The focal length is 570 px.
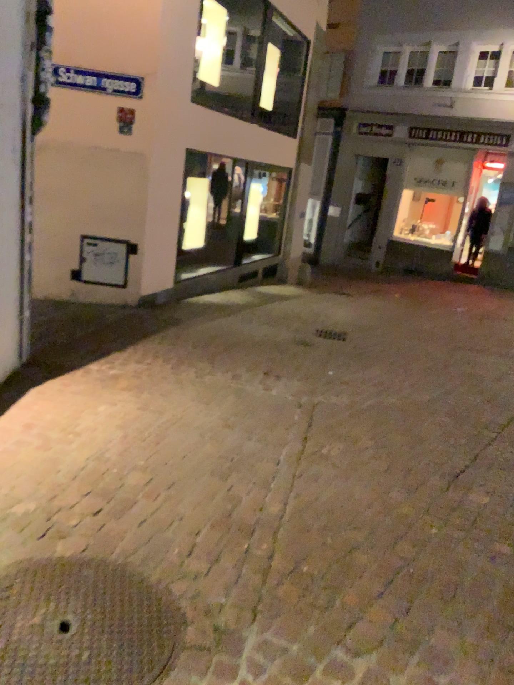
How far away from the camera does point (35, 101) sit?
3.65 metres

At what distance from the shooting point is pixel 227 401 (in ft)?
13.3

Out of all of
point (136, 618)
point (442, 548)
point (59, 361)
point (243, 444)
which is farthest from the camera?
point (59, 361)

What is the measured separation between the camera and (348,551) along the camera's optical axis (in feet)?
7.62

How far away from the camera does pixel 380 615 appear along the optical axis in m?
1.95

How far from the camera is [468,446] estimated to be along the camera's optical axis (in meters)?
3.55

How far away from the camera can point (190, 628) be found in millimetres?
1819

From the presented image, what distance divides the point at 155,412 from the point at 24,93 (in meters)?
2.13

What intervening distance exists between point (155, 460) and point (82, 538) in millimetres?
774

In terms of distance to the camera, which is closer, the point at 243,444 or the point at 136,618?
the point at 136,618

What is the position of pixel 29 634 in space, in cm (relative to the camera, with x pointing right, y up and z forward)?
(-68, -89, 171)

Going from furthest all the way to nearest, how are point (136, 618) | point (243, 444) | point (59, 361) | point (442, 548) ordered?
point (59, 361) > point (243, 444) > point (442, 548) > point (136, 618)

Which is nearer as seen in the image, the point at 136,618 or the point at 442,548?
the point at 136,618

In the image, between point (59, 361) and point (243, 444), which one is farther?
point (59, 361)

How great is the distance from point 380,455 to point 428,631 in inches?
59.4

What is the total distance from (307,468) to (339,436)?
580 millimetres

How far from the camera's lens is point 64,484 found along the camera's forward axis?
257cm

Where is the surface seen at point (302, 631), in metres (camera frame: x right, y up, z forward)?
(0.15, -0.96, 1.84)

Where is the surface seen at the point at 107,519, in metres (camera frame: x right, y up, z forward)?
(-0.61, -0.76, 2.35)

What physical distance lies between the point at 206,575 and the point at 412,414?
2.42 meters

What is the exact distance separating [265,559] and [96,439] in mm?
1300

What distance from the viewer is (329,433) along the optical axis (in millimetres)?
3648

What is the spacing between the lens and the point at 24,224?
3.80 metres
